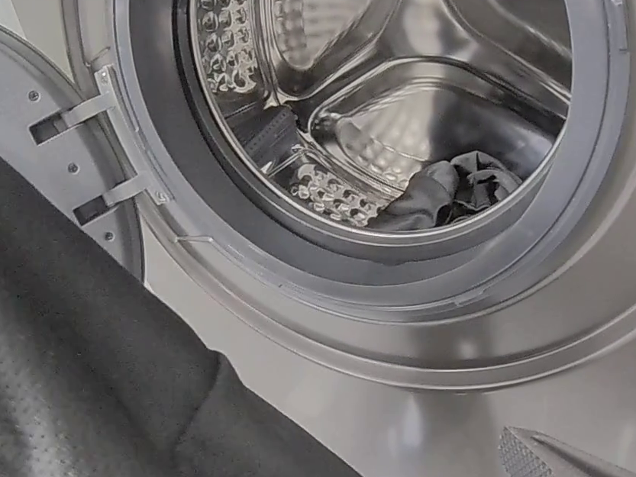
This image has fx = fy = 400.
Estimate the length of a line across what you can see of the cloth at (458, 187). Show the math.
Actual size ~ 15.1 cm
Edge pixels: (377, 216), (508, 170)
Apparent size = sqrt((508 - 377)**2 + (216 - 170)**2) = 139 px
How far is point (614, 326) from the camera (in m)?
0.176
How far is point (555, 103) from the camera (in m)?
0.382
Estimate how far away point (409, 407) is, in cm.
30.7
